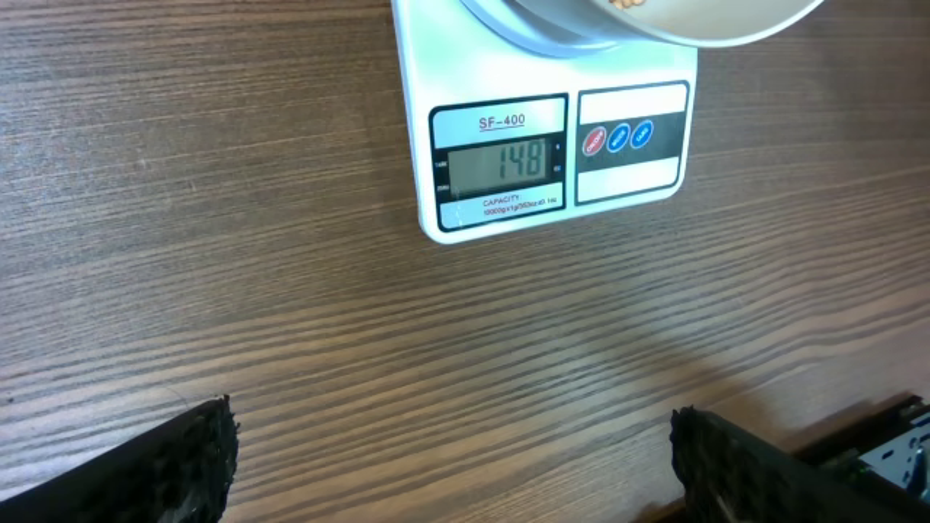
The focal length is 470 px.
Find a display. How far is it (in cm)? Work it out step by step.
Location: (499, 166)
Edges: (495, 146), (502, 187)
Apparent size = √((502 - 495)² + (187 - 146)²) = 42 px
Actual size ≈ 1.9 cm
Depth = focal length · actual size / apparent size = 470 · 1.9 / 42 = 21.3 cm
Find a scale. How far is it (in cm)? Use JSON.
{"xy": [550, 109], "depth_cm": 21.3}
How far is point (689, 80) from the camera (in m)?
0.237
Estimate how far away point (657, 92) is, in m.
0.232
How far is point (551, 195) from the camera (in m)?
0.231
